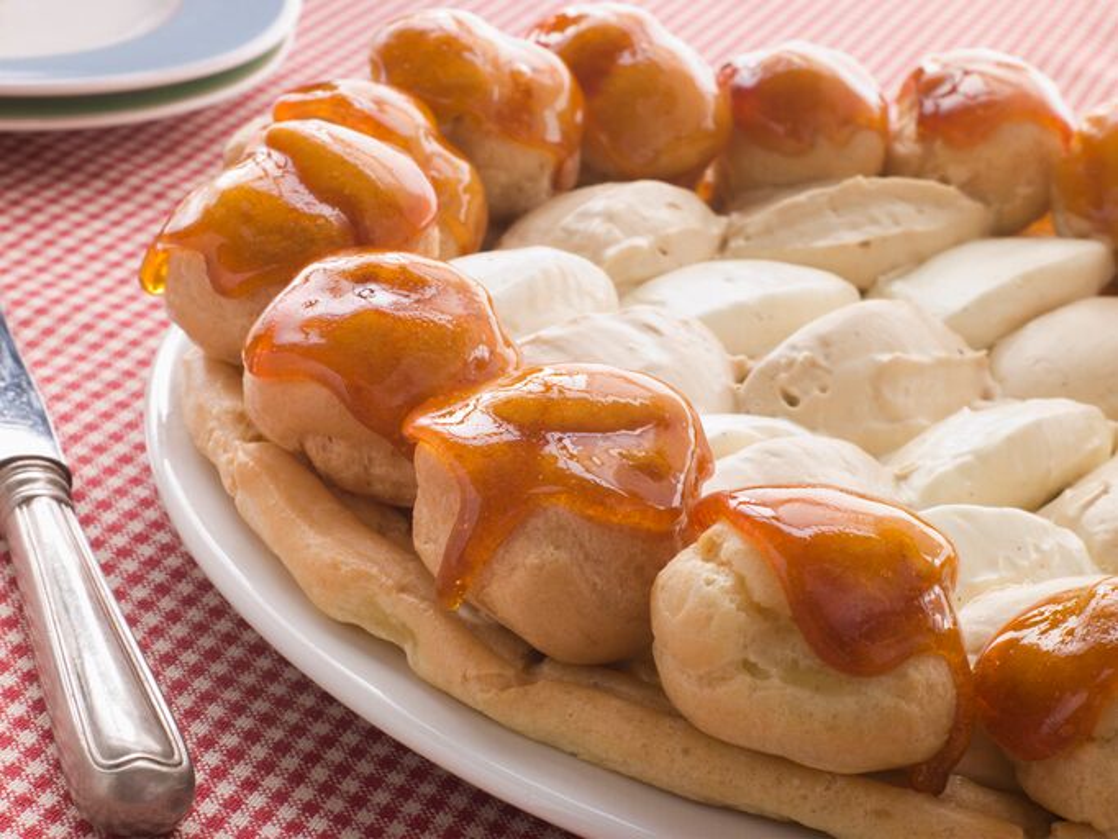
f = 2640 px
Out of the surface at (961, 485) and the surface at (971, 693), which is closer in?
surface at (971, 693)
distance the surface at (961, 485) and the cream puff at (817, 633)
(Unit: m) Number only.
0.079
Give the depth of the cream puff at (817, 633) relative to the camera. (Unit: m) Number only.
0.360
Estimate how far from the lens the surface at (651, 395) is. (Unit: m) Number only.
0.388
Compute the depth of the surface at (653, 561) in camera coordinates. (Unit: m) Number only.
0.380
